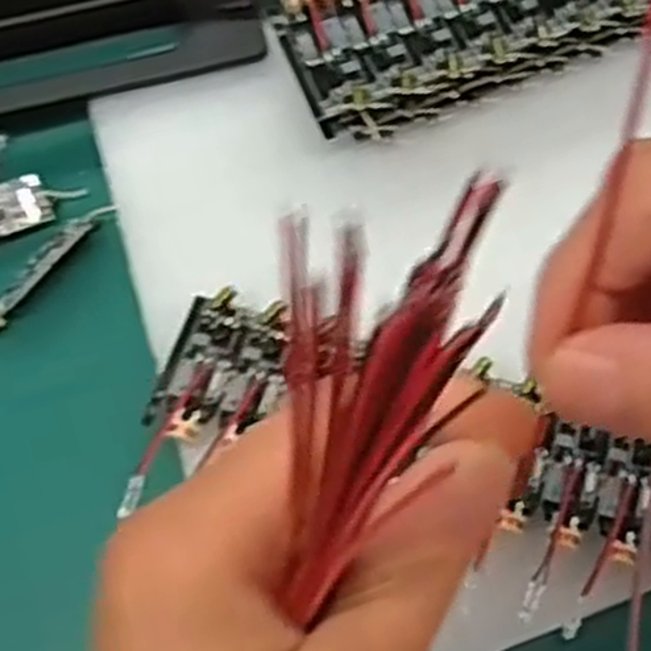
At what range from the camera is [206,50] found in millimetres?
345

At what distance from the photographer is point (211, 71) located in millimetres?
343

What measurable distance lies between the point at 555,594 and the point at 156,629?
0.455ft

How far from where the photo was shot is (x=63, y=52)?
350mm

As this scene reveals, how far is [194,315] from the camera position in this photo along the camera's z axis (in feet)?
1.01

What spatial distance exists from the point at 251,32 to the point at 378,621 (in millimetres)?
238

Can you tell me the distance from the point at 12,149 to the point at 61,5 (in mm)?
51

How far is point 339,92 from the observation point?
1.014ft

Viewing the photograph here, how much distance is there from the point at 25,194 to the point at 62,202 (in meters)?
0.01

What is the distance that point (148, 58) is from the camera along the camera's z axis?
34.7cm

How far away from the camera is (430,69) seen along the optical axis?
1.019ft

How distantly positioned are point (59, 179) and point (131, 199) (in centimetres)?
3.0

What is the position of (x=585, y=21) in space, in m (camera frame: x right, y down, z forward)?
(0.085, -0.099, 0.315)

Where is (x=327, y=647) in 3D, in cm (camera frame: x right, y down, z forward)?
(0.1, 4.8, 15.6)

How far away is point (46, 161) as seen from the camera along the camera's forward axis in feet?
1.13

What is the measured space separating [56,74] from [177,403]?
12.8 centimetres

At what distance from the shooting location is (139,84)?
1.132ft

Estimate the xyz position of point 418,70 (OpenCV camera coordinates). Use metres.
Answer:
(0.029, -0.080, 0.311)
